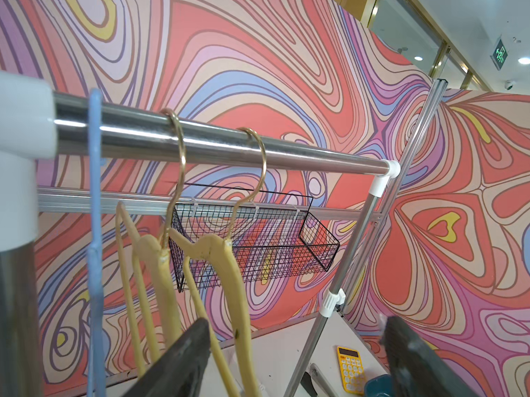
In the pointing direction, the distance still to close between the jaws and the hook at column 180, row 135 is 0.051 metres.
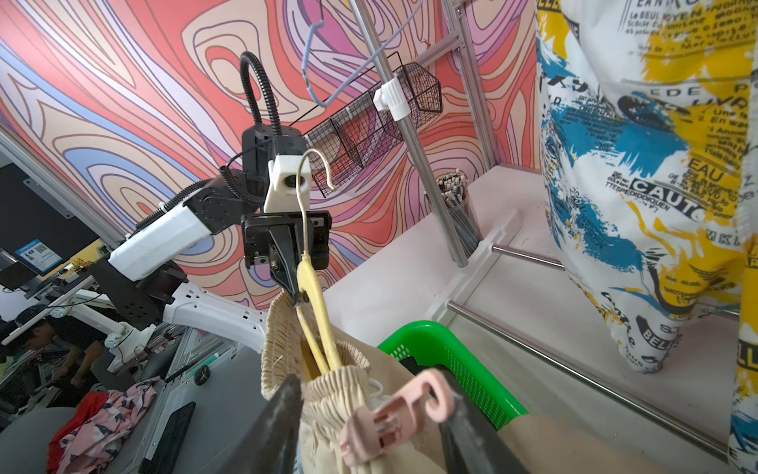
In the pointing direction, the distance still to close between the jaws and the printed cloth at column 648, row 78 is 0.168 metres.
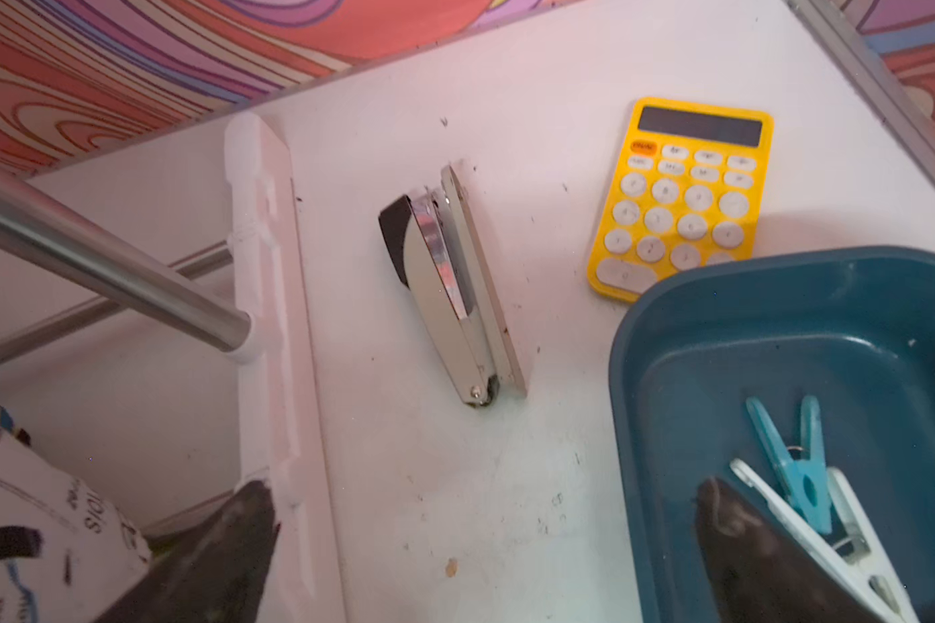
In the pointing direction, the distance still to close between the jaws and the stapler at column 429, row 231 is 0.210 metres.
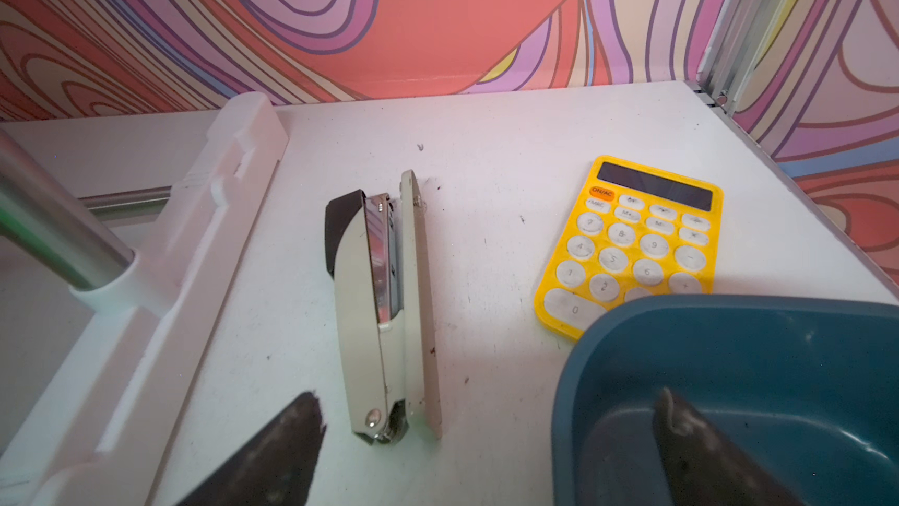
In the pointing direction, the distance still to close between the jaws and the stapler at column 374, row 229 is 0.125 metres.
